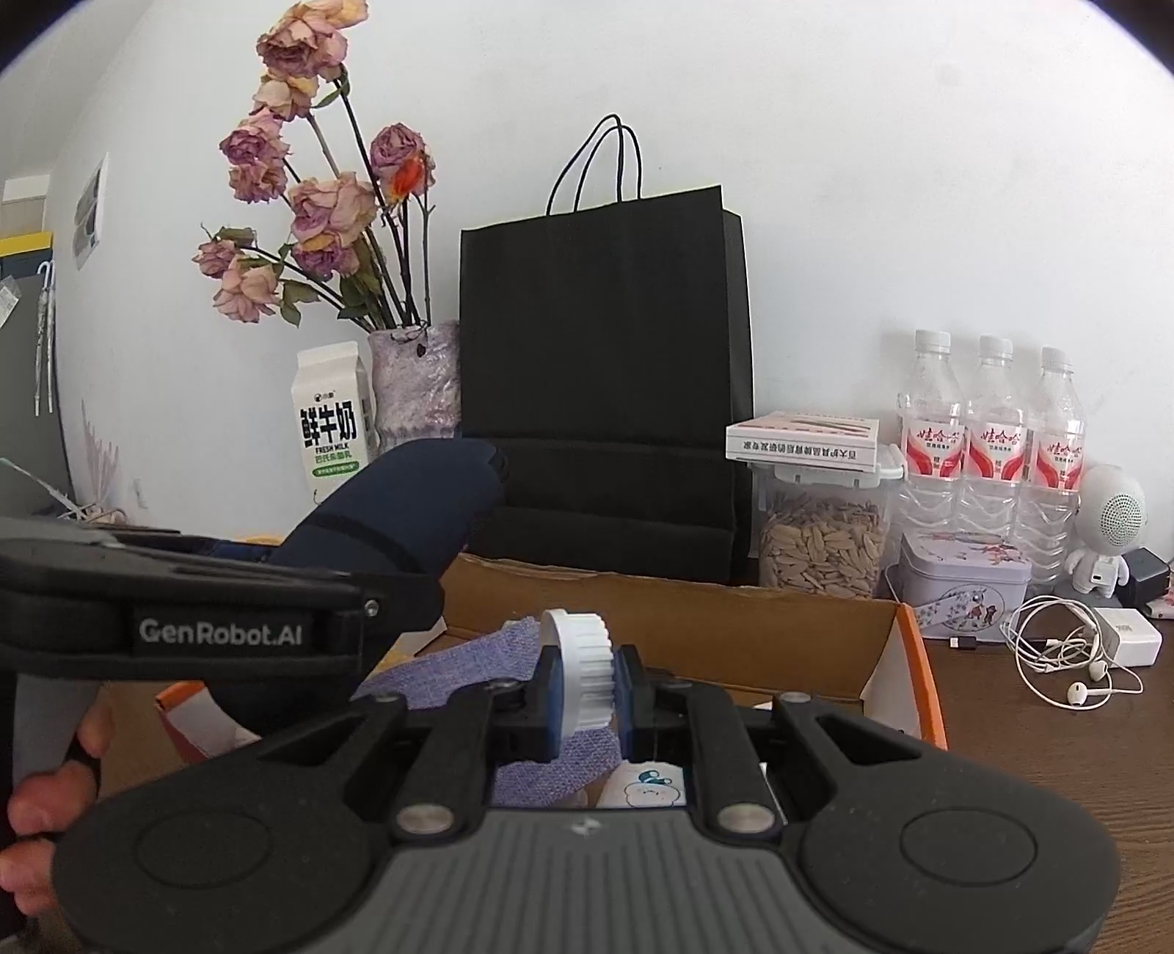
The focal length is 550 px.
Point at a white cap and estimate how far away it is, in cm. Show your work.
Location: (580, 634)
Endpoints: (569, 613), (594, 728)
Apparent size = √((594 − 569)² + (728 − 613)²) = 118 px
Actual size ≈ 2.9 cm
Distance = focal length × actual size / apparent size = 550 × 2.9 / 118 = 13.5 cm
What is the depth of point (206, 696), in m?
0.220
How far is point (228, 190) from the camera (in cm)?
70.8
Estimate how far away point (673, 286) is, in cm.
37.6
